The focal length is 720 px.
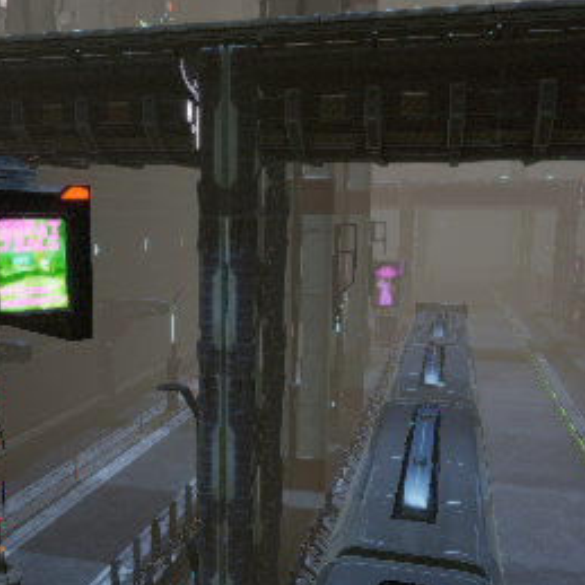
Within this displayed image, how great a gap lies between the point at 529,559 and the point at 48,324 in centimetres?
1931

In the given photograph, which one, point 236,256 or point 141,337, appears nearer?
point 236,256

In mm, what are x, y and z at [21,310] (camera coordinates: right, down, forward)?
(-2565, 178, 6616)

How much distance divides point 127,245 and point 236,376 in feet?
88.1

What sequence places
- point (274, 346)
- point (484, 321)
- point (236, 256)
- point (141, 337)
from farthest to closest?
point (484, 321), point (141, 337), point (274, 346), point (236, 256)

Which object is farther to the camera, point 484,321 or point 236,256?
point 484,321

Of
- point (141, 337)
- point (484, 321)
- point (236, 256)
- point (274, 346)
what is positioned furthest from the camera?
point (484, 321)

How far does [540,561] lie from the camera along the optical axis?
21971 millimetres

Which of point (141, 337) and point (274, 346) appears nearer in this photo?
point (274, 346)

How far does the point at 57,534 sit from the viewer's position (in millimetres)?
19965

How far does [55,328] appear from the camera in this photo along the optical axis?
23.5 feet

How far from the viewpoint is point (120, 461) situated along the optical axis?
26.1 m

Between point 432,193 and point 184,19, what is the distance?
34.3m

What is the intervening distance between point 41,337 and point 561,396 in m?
27.0

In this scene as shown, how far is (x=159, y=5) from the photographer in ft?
171

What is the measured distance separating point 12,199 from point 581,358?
157ft

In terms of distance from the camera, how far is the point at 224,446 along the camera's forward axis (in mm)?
14035

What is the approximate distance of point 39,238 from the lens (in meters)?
6.70

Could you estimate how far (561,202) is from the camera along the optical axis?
65.4 metres

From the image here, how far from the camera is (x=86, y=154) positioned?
46.2 ft

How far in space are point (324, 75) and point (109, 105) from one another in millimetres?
3983

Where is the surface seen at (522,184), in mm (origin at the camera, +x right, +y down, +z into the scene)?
(20517, -9655, 67487)

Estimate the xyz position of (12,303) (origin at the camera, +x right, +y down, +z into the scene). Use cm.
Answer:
(-262, 11, 654)
